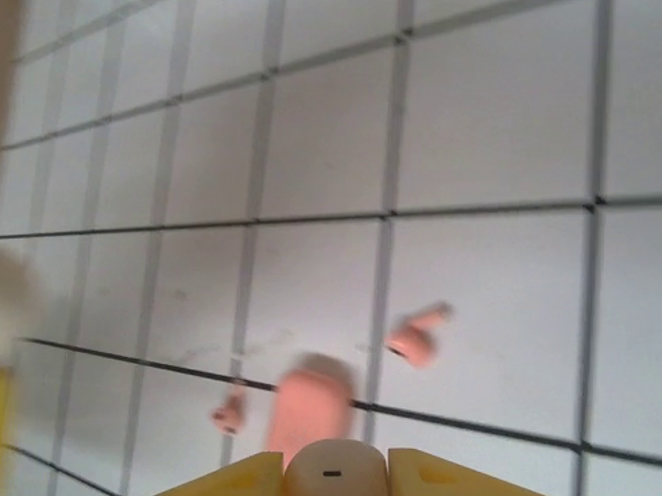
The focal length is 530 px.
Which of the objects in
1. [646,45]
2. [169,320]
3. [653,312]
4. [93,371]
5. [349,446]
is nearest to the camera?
[349,446]

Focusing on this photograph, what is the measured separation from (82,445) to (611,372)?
386mm

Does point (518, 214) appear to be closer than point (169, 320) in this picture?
Yes

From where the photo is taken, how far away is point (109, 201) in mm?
447

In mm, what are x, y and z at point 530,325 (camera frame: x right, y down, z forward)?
(87, 34, 230)

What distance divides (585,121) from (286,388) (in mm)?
191

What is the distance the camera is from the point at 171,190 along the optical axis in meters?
0.399

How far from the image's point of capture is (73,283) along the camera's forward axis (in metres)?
0.461

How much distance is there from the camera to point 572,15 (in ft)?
0.808

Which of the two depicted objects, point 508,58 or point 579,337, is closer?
point 579,337

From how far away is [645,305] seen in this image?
0.207m

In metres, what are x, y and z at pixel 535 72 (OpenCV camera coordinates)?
(0.094, -0.081, 0.251)

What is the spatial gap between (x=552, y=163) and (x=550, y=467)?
0.427 ft

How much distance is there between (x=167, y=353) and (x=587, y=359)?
270 mm

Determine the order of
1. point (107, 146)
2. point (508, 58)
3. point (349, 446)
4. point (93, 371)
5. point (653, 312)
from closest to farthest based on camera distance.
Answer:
point (349, 446)
point (653, 312)
point (508, 58)
point (93, 371)
point (107, 146)

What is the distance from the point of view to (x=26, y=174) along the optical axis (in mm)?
553

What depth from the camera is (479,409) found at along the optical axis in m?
0.236

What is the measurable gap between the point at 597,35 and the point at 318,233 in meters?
0.165

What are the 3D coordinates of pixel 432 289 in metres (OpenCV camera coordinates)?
(0.049, 0.020, 0.261)

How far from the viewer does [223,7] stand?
400mm

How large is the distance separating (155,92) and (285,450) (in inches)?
12.04

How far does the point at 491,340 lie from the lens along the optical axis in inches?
9.41

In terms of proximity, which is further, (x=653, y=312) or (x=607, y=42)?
(x=607, y=42)
